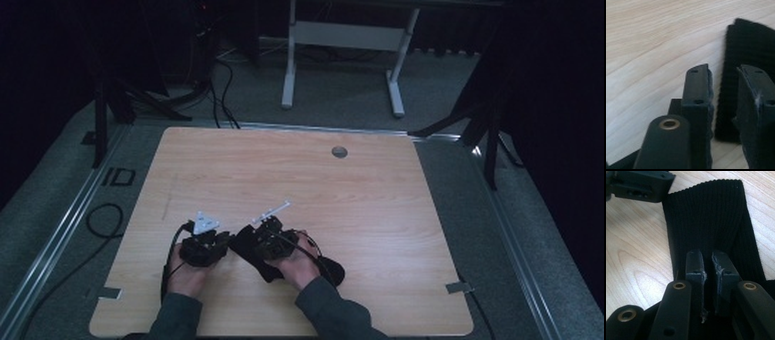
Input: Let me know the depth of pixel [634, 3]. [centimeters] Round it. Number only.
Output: 17
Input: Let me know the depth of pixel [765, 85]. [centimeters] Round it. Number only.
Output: 8
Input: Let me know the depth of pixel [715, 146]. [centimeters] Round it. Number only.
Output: 12
